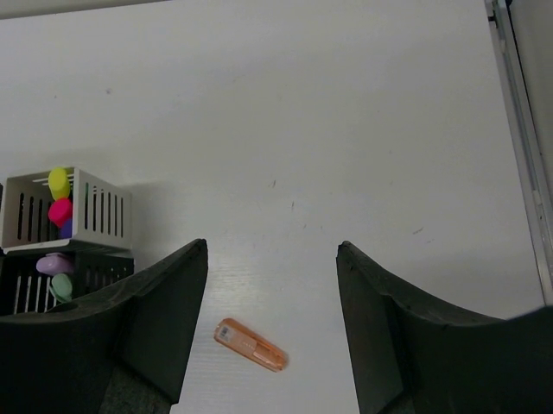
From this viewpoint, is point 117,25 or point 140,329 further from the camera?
point 117,25

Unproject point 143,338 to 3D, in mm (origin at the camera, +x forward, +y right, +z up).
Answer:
(83, -35, -33)

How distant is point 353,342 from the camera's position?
11.2 centimetres

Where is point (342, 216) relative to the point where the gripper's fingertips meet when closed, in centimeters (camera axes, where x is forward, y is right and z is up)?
(25.6, 7.6, 0.4)

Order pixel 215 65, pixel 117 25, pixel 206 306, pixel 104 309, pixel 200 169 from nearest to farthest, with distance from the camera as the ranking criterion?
pixel 104 309, pixel 206 306, pixel 200 169, pixel 215 65, pixel 117 25

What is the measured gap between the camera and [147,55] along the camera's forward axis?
486 mm

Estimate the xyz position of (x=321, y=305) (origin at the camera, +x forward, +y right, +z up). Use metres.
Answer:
(0.385, 0.043, -0.115)

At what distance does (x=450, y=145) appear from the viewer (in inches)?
16.22

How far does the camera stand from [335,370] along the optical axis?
36.8 centimetres

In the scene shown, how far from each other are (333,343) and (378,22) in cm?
41.9

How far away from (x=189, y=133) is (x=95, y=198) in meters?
0.15

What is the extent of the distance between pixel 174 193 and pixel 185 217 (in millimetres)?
36

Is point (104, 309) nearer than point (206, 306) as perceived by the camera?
Yes

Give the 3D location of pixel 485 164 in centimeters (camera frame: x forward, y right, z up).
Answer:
(40.2, 24.1, 4.8)

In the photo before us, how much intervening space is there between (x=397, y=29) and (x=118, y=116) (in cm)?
40.0

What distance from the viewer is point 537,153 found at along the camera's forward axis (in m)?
0.41

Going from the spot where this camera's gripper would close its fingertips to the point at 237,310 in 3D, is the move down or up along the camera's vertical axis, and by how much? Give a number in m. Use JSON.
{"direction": "down", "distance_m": 0.104}

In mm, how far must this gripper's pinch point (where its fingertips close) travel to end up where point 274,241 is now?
259

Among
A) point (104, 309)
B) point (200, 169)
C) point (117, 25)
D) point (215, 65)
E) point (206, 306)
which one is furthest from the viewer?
point (117, 25)

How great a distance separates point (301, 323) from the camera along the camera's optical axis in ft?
1.25

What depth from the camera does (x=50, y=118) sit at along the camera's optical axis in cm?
47.9

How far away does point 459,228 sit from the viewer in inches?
15.30

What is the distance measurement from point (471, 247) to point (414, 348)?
0.37m

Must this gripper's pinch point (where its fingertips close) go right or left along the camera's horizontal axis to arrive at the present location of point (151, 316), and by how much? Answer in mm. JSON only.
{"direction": "left", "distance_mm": 29}

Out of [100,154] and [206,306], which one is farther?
[100,154]

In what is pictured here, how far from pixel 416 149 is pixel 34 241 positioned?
0.45 metres

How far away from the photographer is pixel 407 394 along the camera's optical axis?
0.07m
